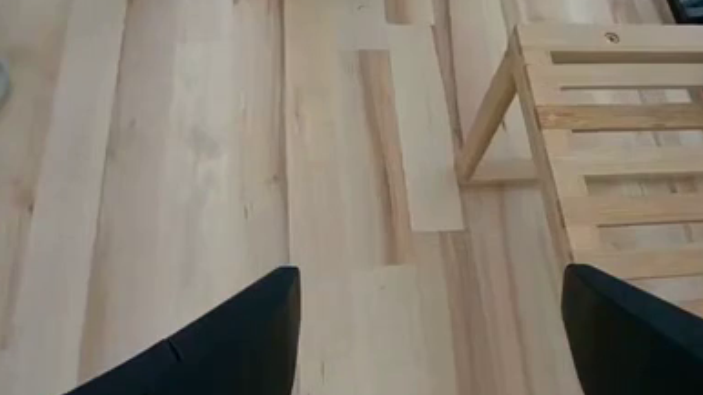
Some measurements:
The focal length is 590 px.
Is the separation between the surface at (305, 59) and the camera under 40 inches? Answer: Yes.
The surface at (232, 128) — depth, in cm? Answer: 48.1
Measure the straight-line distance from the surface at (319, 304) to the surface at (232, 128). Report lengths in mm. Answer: 162
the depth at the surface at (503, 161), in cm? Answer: 47.9
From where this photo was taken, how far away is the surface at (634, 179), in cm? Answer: 29.1
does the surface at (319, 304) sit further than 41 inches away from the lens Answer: No.
